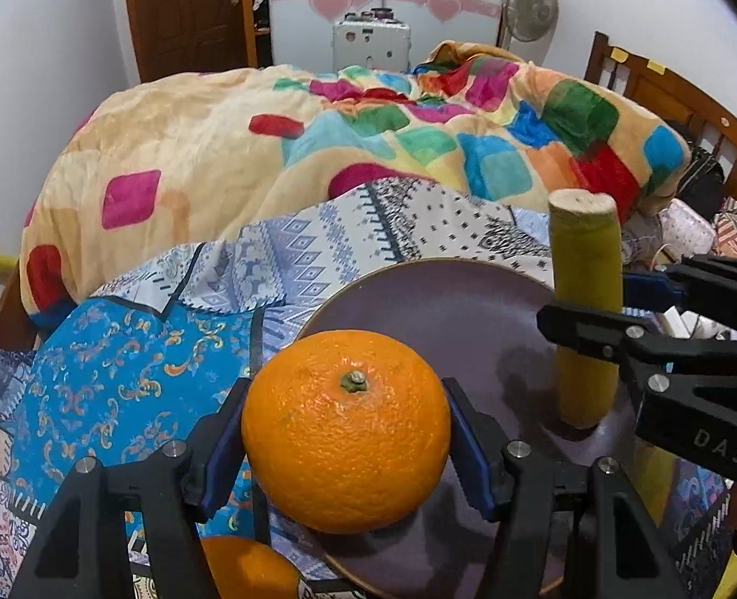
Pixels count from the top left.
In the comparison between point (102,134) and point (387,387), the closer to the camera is point (387,387).
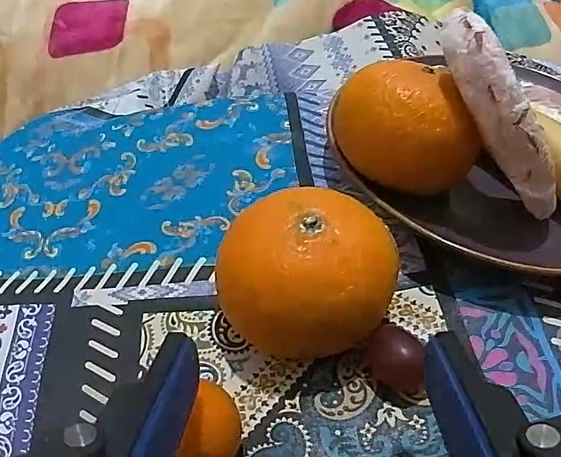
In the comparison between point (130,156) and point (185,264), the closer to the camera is point (185,264).
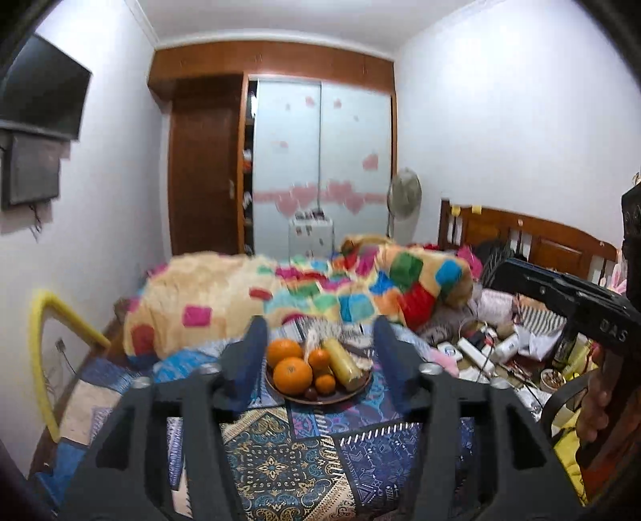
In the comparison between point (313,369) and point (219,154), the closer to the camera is point (313,369).
